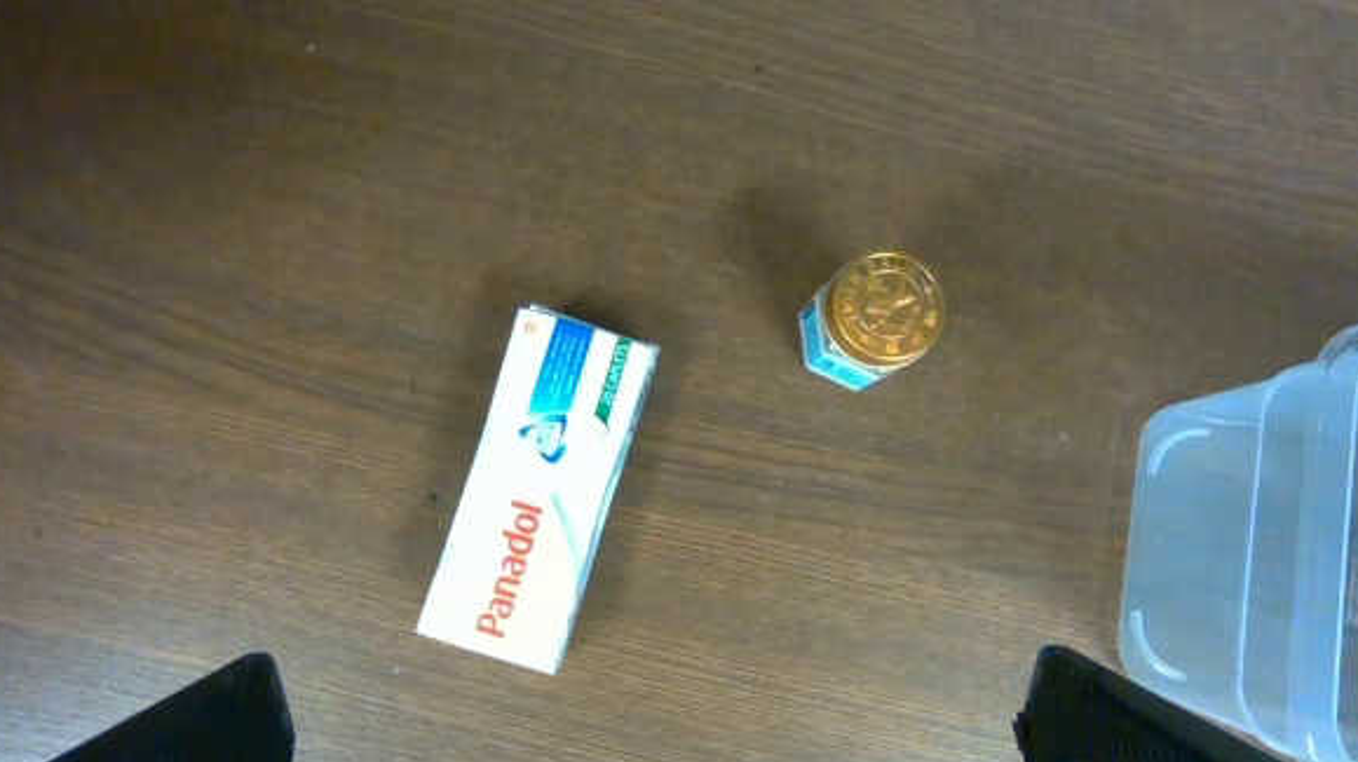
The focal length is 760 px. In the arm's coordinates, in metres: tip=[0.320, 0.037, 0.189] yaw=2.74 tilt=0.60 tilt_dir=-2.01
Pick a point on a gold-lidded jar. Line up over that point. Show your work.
Gold-lidded jar: at (878, 313)
Where the gripper would land: (646, 587)
Error right in the picture ≈ 0.076 m
Error up in the picture ≈ 0.094 m
Picture right, in the arm's axes = (cos(yaw), sin(yaw)) = (cos(2.74), sin(2.74)) = (-0.920, 0.391)
Picture up, in the arm's axes = (-sin(yaw), cos(yaw)) = (-0.391, -0.920)
Move = error right × picture right + error up × picture up = 0.076 × (-0.920, 0.391) + 0.094 × (-0.391, -0.920) = (-0.107, -0.057) m
New position = tip + move = (0.320, 0.037) + (-0.107, -0.057) = (0.213, -0.020) m
Distance to move = √((-0.107)² + (-0.057)²) = 0.121 m
Lined up to begin with (within 0.02 m)? 0.121 ≥ 0.02, so no
